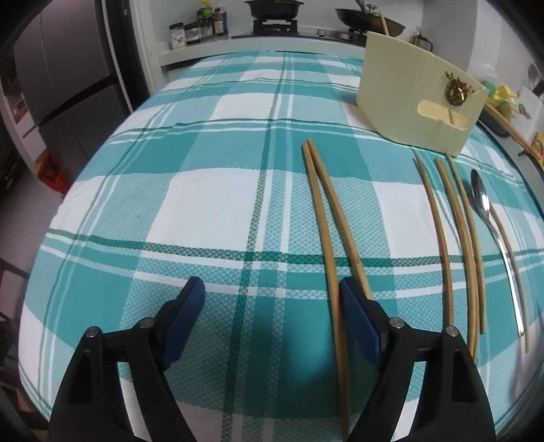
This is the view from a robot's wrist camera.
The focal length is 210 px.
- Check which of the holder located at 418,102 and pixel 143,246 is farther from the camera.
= holder located at 418,102
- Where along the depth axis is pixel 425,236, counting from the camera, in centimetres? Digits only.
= 13.3
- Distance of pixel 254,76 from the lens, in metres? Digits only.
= 0.336
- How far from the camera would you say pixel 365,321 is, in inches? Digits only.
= 3.0
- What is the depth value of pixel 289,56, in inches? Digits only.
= 18.1
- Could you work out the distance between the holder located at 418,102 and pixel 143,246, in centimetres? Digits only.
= 29.5
